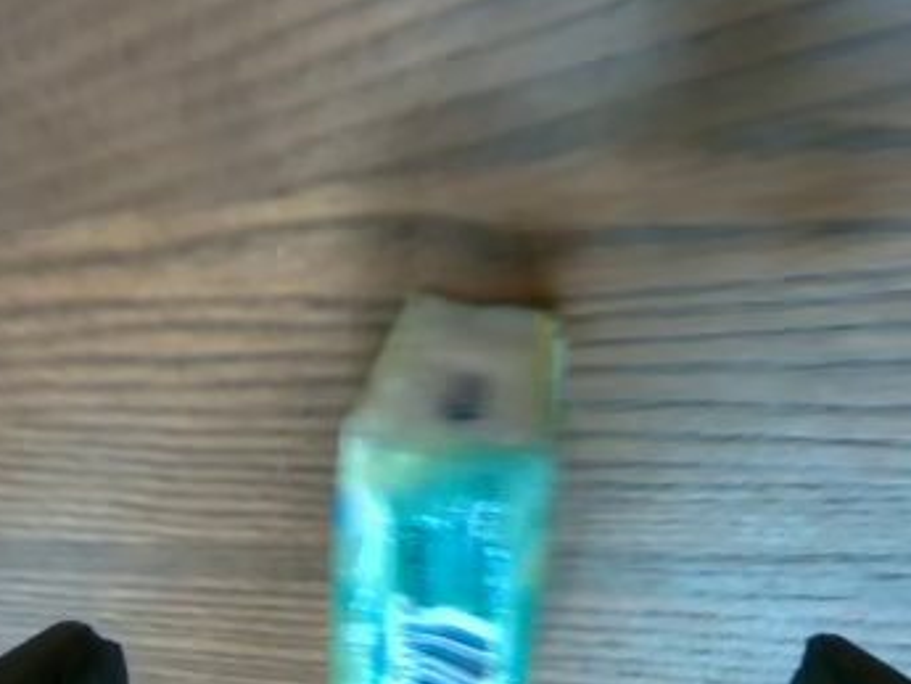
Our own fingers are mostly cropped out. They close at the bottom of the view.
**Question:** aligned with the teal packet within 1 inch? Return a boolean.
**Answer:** true

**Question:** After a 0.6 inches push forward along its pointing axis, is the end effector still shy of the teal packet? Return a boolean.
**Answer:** true

